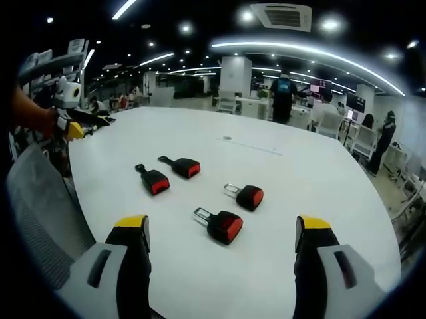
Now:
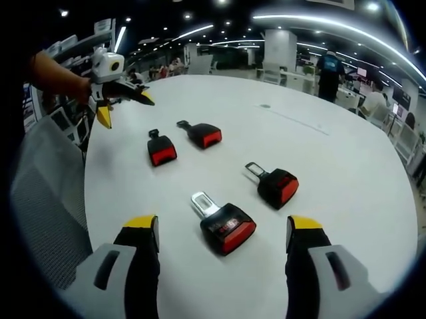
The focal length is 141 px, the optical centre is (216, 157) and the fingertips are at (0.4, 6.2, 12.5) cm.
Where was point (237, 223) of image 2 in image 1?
[232, 220]
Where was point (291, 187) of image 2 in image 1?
[259, 195]
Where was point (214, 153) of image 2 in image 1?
[197, 181]
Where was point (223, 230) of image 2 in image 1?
[225, 225]
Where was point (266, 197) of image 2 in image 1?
[243, 204]
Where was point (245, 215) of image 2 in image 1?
[235, 215]
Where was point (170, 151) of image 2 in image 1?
[164, 182]
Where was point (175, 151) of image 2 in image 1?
[168, 181]
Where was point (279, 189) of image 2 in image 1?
[251, 197]
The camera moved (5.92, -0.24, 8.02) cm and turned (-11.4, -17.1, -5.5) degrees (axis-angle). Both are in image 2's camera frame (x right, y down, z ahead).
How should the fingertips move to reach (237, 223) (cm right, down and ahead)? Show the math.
Match in image 1: (232, 220)
Lens distortion: small
With the camera's turn undone = (232, 220) rotated by (11.4, 17.1, 5.5) degrees = (270, 195)
Parallax in x = 270 - 237 = 33 px
Pixels from centre = 270 - 216 = 54 px
Depth = (focal length * move right - pixels from centre * move ahead) / parallax = (141 * 5.92 - 54 * 8.02) / 33 = (834.72 - 433.08) / 33 = 401.64 / 33 = 12.2 cm
Right of the camera: about 1.9 cm
Down from the camera: about 6.3 cm
Offset = (right, down, depth) - fingertips = (1.9, 6.3, 12.2) - (0.4, 6.2, 12.5) = (1.5, 0.1, -0.3) cm
Between the fingers? yes
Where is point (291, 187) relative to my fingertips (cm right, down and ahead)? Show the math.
Match in image 1: (259, 195)
Lens distortion: too large to triangulate
Estimated depth: about 16.5 cm
Right of the camera: about 9.9 cm
Down from the camera: about 3.9 cm
Offset = (right, down, depth) - fingertips = (9.9, 3.9, 16.5) - (0.4, 6.2, 12.5) = (9.5, -2.3, 4.0) cm
Between the fingers? no
